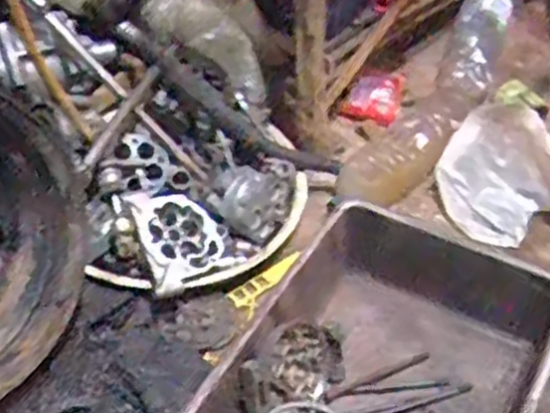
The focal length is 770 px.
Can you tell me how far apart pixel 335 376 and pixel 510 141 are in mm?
466

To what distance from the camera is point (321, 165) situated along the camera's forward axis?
111.6 centimetres

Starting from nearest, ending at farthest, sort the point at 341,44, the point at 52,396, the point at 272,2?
the point at 52,396 → the point at 272,2 → the point at 341,44

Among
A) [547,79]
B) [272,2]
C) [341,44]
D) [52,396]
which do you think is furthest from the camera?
[547,79]

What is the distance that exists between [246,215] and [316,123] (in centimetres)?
22.2

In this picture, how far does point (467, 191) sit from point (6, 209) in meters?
0.635

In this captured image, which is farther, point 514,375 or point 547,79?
point 547,79

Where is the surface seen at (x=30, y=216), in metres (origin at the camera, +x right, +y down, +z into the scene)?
(-0.291, 0.012, 0.928)

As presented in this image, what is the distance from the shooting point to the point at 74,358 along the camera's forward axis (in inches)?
36.12

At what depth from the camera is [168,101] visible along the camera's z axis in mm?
1089

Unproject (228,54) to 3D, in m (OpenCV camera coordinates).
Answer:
(-0.069, -0.226, 1.152)

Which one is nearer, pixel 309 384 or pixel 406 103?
pixel 309 384

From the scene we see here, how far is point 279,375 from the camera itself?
0.864 m

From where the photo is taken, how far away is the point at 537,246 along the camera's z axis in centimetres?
107.8

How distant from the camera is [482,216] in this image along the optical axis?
43.65 inches

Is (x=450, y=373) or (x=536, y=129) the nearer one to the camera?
(x=450, y=373)

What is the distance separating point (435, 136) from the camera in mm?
1151

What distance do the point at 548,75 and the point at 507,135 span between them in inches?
11.08

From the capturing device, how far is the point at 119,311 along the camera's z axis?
98.2 centimetres

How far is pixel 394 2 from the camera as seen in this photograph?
120.9cm

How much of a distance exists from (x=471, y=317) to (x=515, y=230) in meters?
0.201

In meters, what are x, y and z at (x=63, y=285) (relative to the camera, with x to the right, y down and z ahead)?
(-0.257, 0.095, 0.946)

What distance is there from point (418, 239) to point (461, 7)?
0.578 metres
